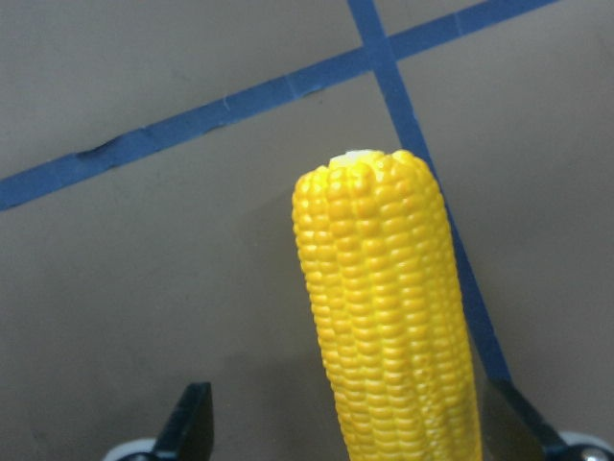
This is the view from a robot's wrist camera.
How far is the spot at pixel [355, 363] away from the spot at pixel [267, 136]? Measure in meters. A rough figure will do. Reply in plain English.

The real-world distance between the spot at pixel [355, 363] and the spot at pixel [267, 136] is approximately 0.09 m.

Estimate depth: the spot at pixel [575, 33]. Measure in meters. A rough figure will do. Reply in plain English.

The range from the camera to the spot at pixel [575, 33] is 0.18 m.

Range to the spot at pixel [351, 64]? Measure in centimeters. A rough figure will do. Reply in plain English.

The spot at pixel [351, 64] has a depth from the camera of 17 cm.

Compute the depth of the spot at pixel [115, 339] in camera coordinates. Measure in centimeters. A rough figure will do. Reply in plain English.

The camera is separated from the spot at pixel [115, 339] by 16 cm.

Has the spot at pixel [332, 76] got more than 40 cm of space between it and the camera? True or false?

false

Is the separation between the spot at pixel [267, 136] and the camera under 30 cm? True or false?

true

